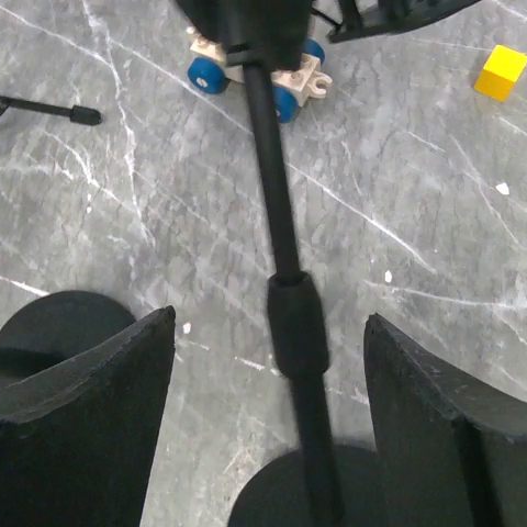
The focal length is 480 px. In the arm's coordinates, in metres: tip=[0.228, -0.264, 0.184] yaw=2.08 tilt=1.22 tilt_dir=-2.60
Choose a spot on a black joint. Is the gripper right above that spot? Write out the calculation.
Black joint: at (294, 302)
Going straight down, the gripper lands at: (281, 343)
Error right in the image ≈ 0.006 m
Error up in the image ≈ 0.014 m
Image right, in the arm's axes = (cos(yaw), sin(yaw)) = (cos(2.08), sin(2.08)) = (-0.487, 0.873)
Image up, in the arm's axes = (-sin(yaw), cos(yaw)) = (-0.873, -0.487)
Move = error right · image right + error up · image up = 0.006 · (-0.487, 0.873) + 0.014 · (-0.873, -0.487) = (-0.015, -0.002) m
Goal = tip + move = (0.228, -0.264) + (-0.015, -0.002) = (0.213, -0.266) m
Length of the move = √((-0.015)² + (-0.002)²) = 0.015 m
Lined up (within 0.02 m)? 0.015 < 0.02, so yes
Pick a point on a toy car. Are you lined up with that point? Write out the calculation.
Toy car: at (304, 82)
Going straight down, the gripper lands at: (281, 343)
Error right in the image ≈ 0.004 m
Error up in the image ≈ 0.205 m
Image right, in the arm's axes = (cos(yaw), sin(yaw)) = (cos(2.08), sin(2.08)) = (-0.487, 0.873)
Image up, in the arm's axes = (-sin(yaw), cos(yaw)) = (-0.873, -0.487)
Move = error right · image right + error up · image up = 0.004 · (-0.487, 0.873) + 0.205 · (-0.873, -0.487) = (-0.181, -0.096) m
Goal = tip + move = (0.228, -0.264) + (-0.181, -0.096) = (0.047, -0.360) m
Length of the move = √((-0.181)² + (-0.096)²) = 0.205 m
Lined up (within 0.02 m)? 0.205 ≥ 0.02, so no
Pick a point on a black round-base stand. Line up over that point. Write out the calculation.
Black round-base stand: at (71, 318)
Going straight down, the gripper lands at: (281, 343)
Error right in the image ≈ -0.154 m
Error up in the image ≈ 0.036 m
Image right, in the arm's axes = (cos(yaw), sin(yaw)) = (cos(2.08), sin(2.08)) = (-0.487, 0.873)
Image up, in the arm's axes = (-sin(yaw), cos(yaw)) = (-0.873, -0.487)
Move = error right · image right + error up · image up = -0.154 · (-0.487, 0.873) + 0.036 · (-0.873, -0.487) = (0.044, -0.152) m
Goal = tip + move = (0.228, -0.264) + (0.044, -0.152) = (0.272, -0.416) m
Length of the move = √(0.044² + (-0.152)²) = 0.158 m
Lined up already (within 0.02 m)? 0.158 ≥ 0.02, so no
